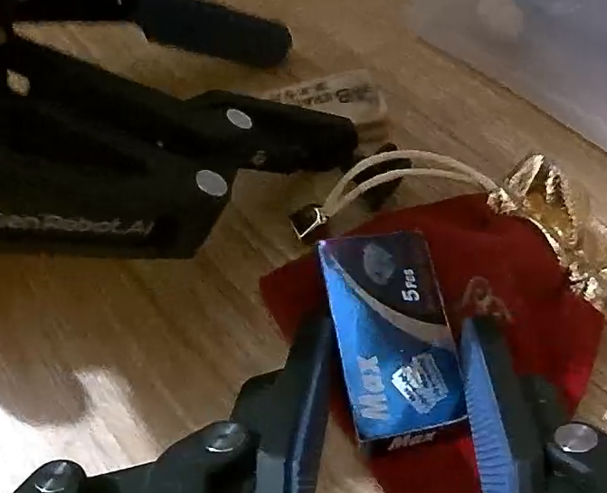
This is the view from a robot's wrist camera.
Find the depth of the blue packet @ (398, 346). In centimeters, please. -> 11.9 cm
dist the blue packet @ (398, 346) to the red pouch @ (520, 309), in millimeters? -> 31 mm
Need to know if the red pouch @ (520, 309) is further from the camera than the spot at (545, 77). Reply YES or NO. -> NO
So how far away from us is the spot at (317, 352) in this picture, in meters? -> 0.105 m
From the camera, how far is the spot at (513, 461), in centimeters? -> 7.2 cm
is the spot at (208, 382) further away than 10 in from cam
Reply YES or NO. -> NO
